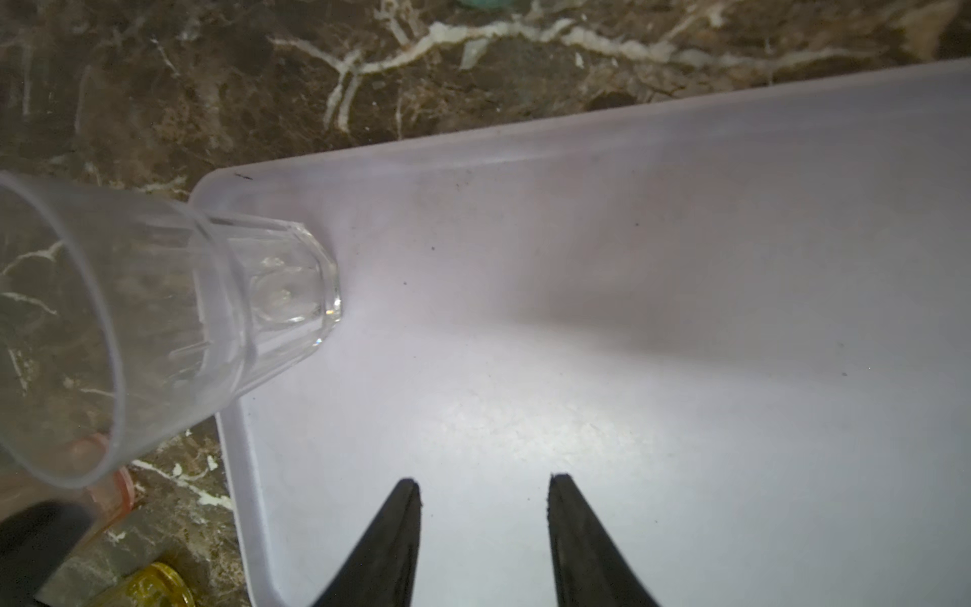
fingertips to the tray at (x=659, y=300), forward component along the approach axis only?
0.051 m

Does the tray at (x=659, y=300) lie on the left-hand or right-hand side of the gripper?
right

